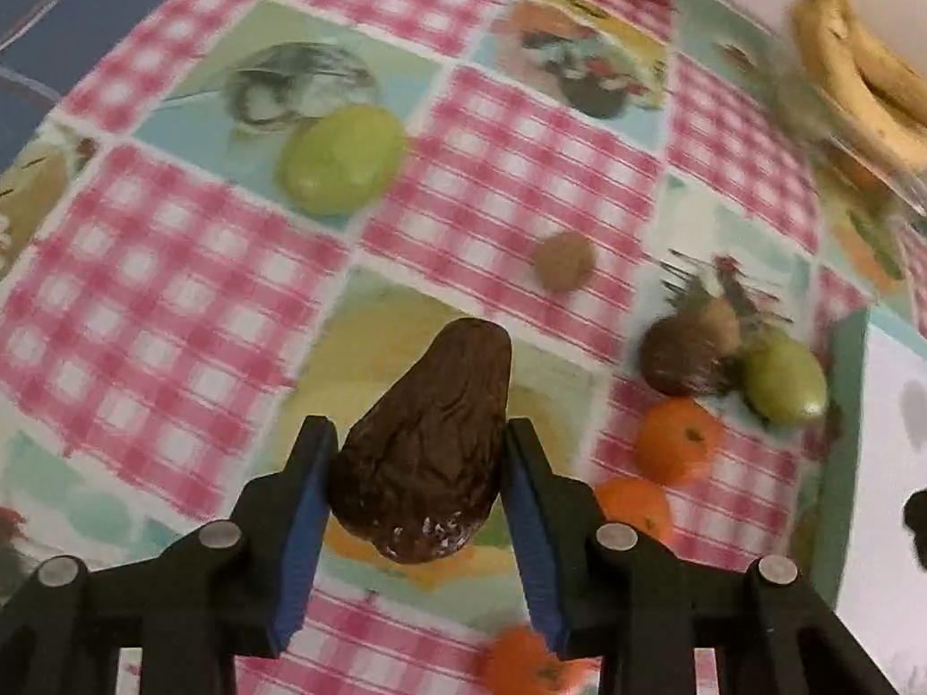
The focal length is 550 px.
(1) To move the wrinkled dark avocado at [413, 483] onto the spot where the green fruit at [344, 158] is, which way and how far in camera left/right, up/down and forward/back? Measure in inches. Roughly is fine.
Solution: 1 inch to the left, then 3 inches up, then 4 inches forward.
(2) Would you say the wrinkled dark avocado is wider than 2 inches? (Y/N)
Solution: N.
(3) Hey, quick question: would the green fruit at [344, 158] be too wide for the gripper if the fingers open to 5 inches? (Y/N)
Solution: N.
